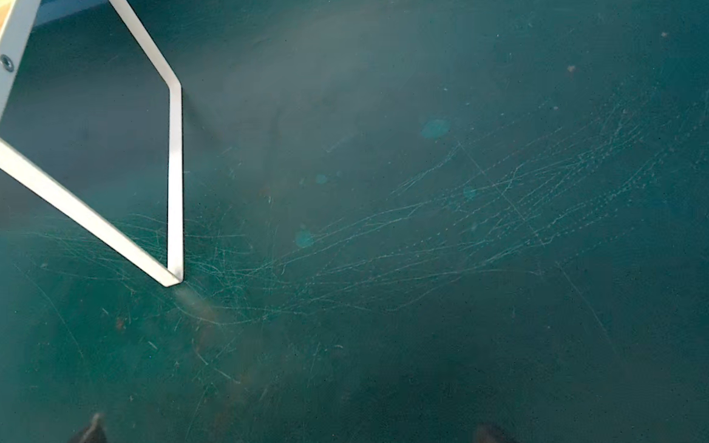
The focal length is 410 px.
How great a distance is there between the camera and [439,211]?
28.1 cm

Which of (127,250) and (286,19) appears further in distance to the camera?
(286,19)

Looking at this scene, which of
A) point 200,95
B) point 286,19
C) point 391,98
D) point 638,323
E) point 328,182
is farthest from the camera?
point 286,19

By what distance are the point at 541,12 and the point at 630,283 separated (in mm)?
219

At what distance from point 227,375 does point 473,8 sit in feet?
1.12

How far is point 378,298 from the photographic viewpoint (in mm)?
256

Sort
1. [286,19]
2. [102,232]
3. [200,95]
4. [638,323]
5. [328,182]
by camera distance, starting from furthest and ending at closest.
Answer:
[286,19], [200,95], [328,182], [638,323], [102,232]

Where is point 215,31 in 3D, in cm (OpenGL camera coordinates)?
(-15.2, 19.2, -42.0)

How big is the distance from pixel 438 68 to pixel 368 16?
9.8 cm

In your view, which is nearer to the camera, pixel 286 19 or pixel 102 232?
pixel 102 232

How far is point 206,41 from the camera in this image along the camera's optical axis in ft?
1.36

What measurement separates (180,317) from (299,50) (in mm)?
252

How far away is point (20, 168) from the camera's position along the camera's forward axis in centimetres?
15.8

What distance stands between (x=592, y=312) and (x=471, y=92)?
16.5cm

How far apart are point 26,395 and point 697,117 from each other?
1.532 feet

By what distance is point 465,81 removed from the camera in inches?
13.16

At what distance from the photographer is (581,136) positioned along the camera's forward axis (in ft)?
0.97

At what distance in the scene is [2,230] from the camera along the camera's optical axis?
0.32 m

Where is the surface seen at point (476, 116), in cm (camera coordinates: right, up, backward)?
(8.4, 7.1, -31.5)

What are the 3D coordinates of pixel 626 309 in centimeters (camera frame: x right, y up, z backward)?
(13.6, -4.2, -24.0)

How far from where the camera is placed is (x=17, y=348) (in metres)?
0.27

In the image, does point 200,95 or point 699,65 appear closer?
point 699,65

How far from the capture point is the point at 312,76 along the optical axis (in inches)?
14.30
